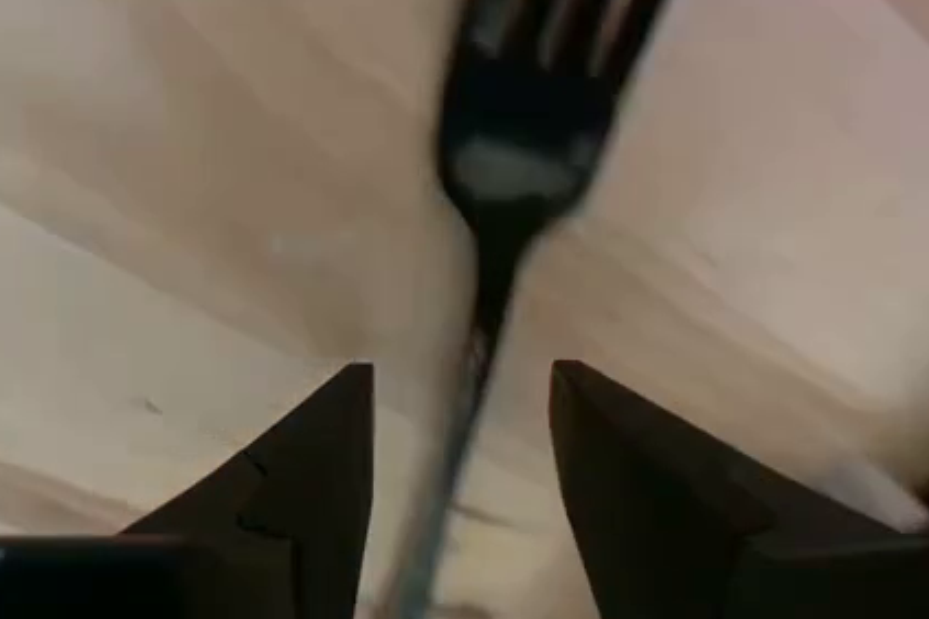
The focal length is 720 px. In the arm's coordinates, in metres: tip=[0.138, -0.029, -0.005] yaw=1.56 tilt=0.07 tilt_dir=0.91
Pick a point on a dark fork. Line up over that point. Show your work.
Dark fork: pixel (530, 108)
Where the gripper would land: (469, 378)
Gap right in the picture ~ 0.007 m
Gap up in the picture ~ 0.042 m
Picture right, in the arm's axes = (cos(yaw), sin(yaw)) = (cos(1.56), sin(1.56)) = (0.011, 1.000)
Picture up, in the arm's axes = (-sin(yaw), cos(yaw)) = (-1.000, 0.011)
Move = gap right * picture right + gap up * picture up = 0.007 * (0.011, 1.000) + 0.042 * (-1.000, 0.011) = (-0.042, 0.007) m
Target = tip + move = (0.138, -0.029) + (-0.042, 0.007) = (0.096, -0.022) m
Length of the move = sqrt((-0.042)**2 + 0.007**2) = 0.043 m
Lined up before moving (within 0.02 m)? 0.043 >= 0.02, so no
